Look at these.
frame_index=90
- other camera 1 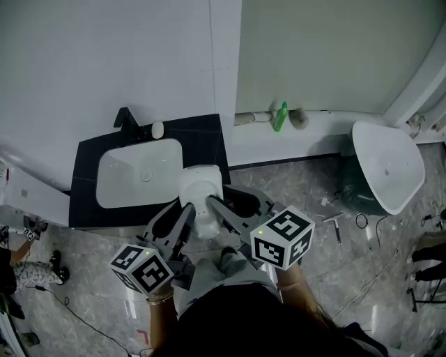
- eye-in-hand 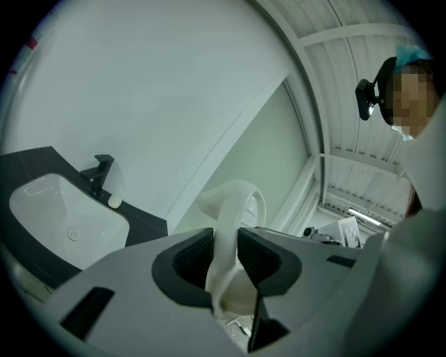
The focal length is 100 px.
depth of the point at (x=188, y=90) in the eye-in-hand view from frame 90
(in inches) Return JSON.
{"value_in": 16.7}
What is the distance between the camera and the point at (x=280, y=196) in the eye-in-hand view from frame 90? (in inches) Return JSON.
{"value_in": 61.2}
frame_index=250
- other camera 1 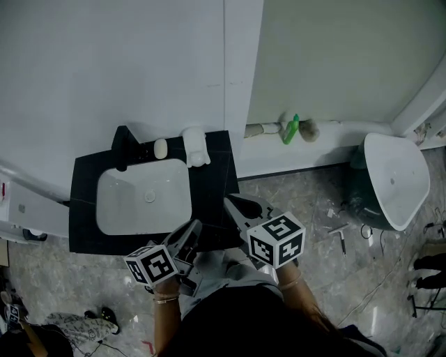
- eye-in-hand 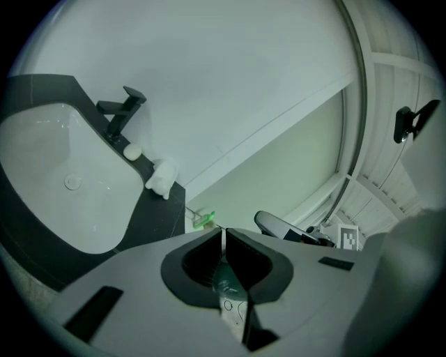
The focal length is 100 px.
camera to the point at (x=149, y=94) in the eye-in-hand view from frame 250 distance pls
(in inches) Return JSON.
{"value_in": 10.5}
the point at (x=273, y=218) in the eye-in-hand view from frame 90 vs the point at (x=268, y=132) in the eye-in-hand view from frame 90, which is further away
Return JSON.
{"value": "point at (x=273, y=218) in the eye-in-hand view from frame 90"}
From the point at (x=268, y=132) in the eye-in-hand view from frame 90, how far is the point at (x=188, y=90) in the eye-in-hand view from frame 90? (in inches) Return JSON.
{"value_in": 34.1}
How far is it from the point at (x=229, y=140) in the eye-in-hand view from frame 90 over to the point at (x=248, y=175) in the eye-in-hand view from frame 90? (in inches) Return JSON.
{"value_in": 19.4}
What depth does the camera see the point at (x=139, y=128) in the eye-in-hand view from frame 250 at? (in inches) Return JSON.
{"value_in": 12.4}
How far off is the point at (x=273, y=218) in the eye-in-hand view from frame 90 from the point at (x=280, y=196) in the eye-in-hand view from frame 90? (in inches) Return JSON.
{"value_in": 16.6}
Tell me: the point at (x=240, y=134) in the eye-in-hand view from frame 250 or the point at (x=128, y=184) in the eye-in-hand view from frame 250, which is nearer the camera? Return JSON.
{"value": "point at (x=128, y=184) in the eye-in-hand view from frame 250"}
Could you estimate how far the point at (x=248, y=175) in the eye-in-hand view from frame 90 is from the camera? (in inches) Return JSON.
{"value_in": 40.0}
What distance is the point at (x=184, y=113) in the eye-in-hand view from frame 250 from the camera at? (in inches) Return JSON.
{"value_in": 13.6}
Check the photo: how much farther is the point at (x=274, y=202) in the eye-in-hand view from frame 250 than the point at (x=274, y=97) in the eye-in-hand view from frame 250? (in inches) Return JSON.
{"value_in": 32.2}
